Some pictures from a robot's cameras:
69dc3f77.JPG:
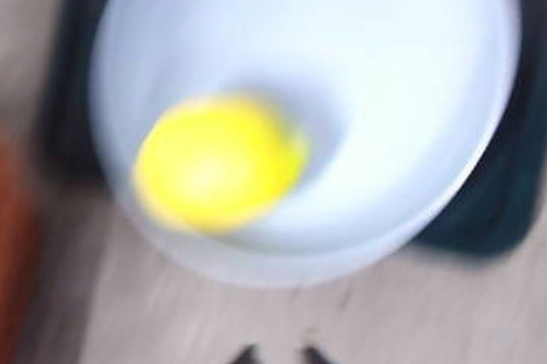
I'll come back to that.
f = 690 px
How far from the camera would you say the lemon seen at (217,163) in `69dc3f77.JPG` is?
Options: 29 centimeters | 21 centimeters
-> 29 centimeters
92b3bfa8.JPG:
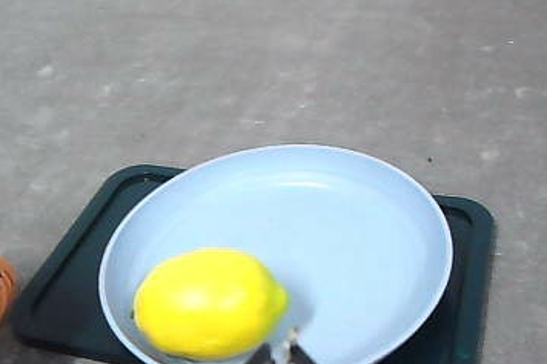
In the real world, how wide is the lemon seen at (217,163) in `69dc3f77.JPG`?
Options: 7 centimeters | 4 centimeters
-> 7 centimeters
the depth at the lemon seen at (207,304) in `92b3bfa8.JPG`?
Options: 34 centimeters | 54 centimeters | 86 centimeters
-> 34 centimeters
